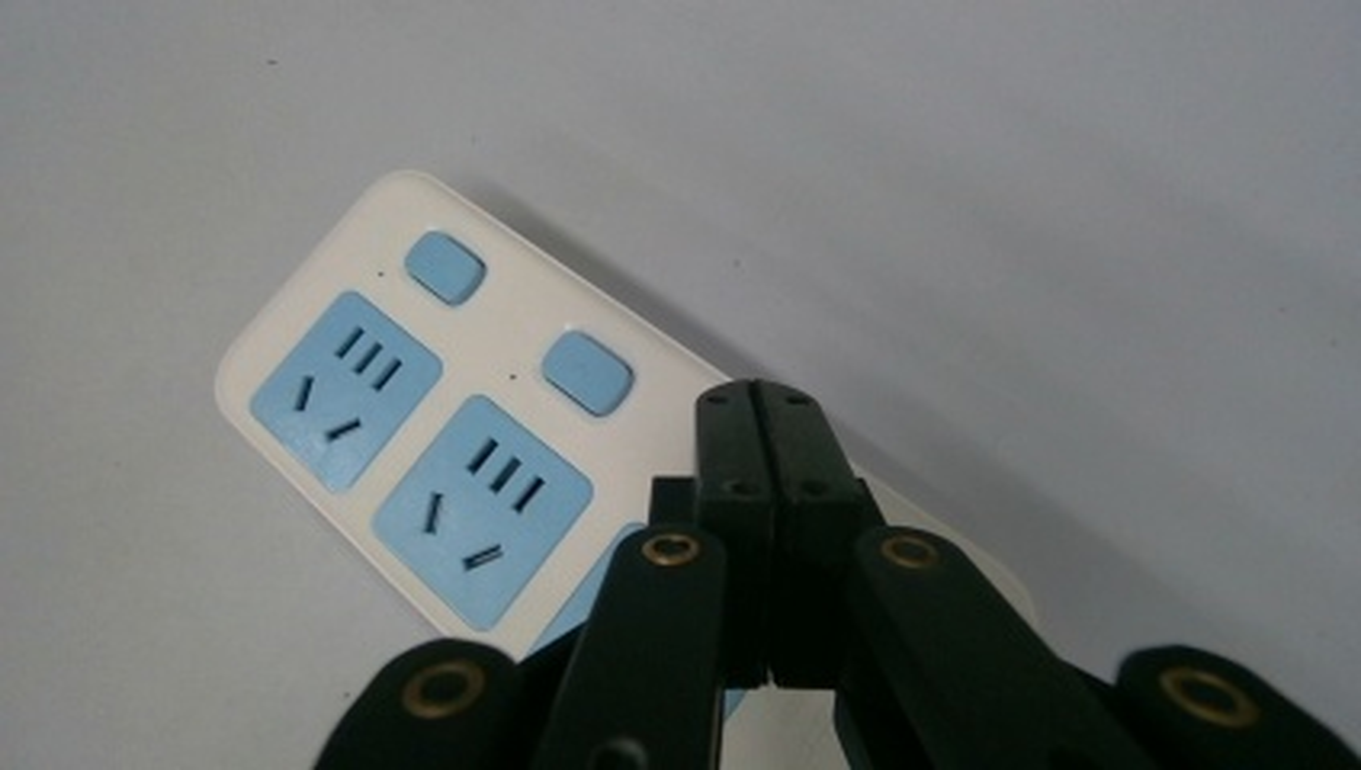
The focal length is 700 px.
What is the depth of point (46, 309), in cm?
20.8
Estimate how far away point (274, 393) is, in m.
0.149
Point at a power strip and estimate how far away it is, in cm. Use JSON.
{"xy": [460, 396], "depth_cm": 14.0}
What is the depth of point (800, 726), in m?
0.105
